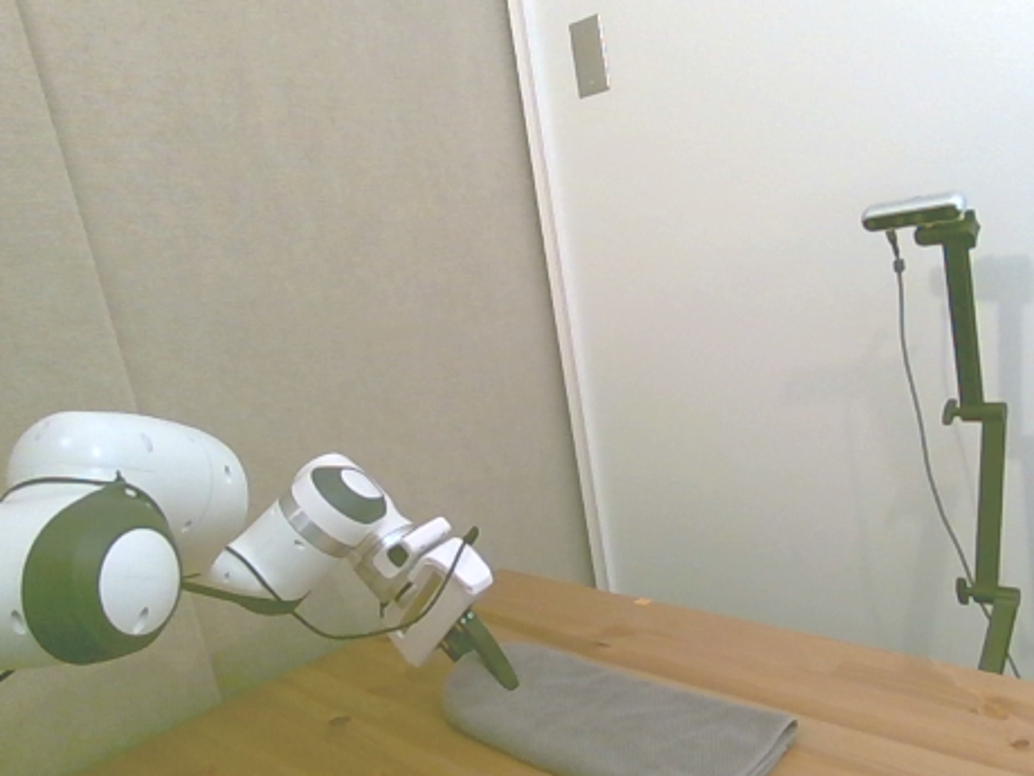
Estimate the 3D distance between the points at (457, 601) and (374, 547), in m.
0.118
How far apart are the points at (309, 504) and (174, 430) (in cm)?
21.3
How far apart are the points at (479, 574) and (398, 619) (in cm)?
16.0
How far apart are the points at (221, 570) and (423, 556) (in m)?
0.204
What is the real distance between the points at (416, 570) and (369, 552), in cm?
6.4
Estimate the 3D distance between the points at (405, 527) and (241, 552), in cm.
17.9
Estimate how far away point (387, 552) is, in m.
0.998
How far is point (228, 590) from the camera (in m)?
0.887
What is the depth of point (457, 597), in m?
0.983
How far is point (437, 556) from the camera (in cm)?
96.9
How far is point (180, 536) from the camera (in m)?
0.717
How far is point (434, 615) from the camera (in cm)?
101.9
